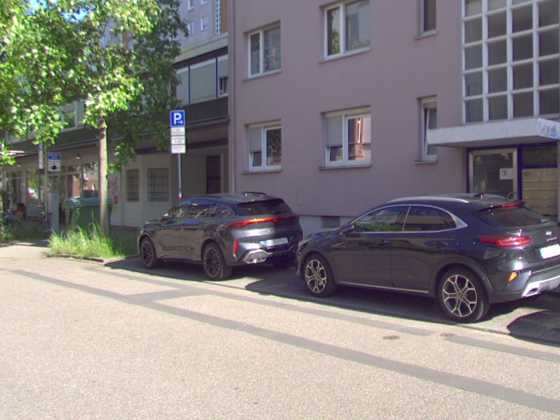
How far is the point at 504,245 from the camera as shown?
643 cm

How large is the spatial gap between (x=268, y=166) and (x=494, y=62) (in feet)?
23.6

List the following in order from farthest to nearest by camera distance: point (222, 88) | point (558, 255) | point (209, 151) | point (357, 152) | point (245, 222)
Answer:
point (209, 151) > point (222, 88) > point (357, 152) > point (245, 222) > point (558, 255)

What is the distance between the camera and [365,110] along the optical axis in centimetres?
1392

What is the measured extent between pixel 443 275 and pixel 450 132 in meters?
4.39

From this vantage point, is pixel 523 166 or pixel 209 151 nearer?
pixel 523 166

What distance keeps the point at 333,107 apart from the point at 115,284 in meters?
6.86

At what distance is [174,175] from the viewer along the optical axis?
27.1 meters

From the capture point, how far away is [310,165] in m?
15.3

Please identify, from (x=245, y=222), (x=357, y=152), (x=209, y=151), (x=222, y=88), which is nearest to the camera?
(x=245, y=222)

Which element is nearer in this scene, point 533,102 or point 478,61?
point 533,102

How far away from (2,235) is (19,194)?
20.1 metres

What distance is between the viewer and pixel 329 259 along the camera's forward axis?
8502 mm

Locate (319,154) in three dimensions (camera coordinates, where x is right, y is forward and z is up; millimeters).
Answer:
(1083, 14981, 1412)

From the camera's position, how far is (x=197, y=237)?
37.7 ft

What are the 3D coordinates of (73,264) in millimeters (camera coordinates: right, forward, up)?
(-5114, 15151, -1312)

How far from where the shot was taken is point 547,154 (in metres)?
11.7

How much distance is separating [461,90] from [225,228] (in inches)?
221

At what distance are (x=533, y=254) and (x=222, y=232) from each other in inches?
233

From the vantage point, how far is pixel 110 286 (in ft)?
35.2

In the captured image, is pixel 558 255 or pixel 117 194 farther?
pixel 117 194

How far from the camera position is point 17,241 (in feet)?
71.8

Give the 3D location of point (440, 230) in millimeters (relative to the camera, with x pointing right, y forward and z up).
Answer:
(2049, 7111, -252)
